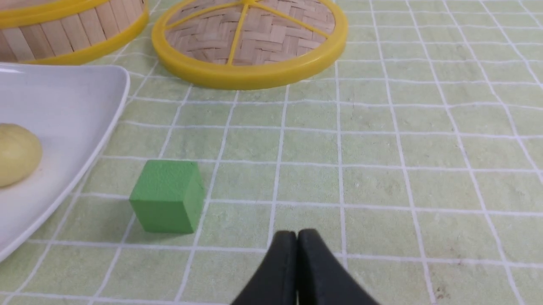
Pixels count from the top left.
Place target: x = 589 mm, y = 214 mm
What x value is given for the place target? The x value given for the place target is 589 mm.
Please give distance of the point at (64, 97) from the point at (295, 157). 22.9 centimetres
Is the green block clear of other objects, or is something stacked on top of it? The green block is clear, with nothing stacked on top of it.
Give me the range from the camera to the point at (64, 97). About 36.2 centimetres from the camera.
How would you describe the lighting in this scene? Bright and fairly even
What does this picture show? A dark gripper points over a pale green tiled surface holding a green block, a white dish with a pale beige item in it, and round yellow-rimmed woven items that look like parts of a bamboo steamer.
